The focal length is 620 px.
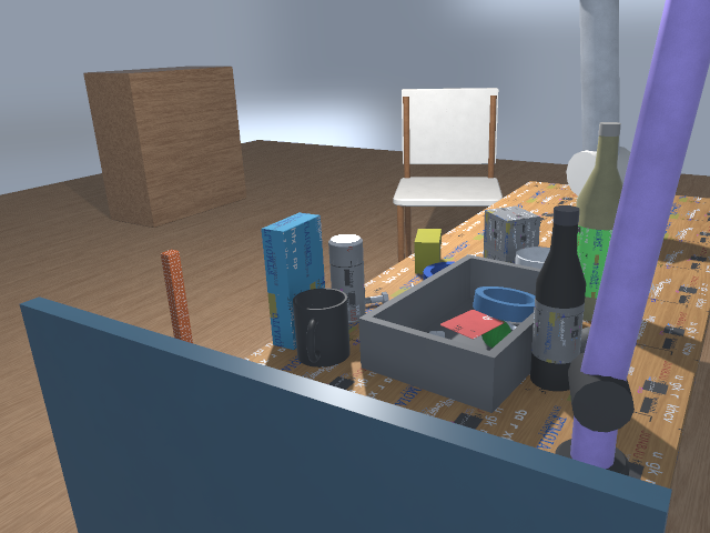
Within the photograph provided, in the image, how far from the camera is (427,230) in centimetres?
121.7

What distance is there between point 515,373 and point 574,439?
0.187 metres

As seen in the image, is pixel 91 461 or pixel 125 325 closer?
pixel 125 325

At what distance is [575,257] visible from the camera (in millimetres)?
718

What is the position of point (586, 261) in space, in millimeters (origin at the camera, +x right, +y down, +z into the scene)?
(353, -8, 918)

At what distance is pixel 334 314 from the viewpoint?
2.735 ft

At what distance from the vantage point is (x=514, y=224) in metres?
1.032

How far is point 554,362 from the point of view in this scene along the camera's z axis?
2.462ft

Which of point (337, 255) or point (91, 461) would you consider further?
point (337, 255)

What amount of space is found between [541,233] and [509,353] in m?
0.699

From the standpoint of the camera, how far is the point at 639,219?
1.582 ft

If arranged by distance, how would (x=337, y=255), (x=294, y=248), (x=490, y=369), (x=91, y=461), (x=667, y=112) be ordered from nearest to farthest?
(x=667, y=112) → (x=91, y=461) → (x=490, y=369) → (x=294, y=248) → (x=337, y=255)

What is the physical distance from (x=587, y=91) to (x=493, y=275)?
0.487 metres

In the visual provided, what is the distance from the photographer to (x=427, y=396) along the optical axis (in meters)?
0.769

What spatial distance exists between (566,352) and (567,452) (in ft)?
0.569

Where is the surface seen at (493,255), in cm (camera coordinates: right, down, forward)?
(24.8, -1.9, 109.2)

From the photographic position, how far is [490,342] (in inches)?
33.63
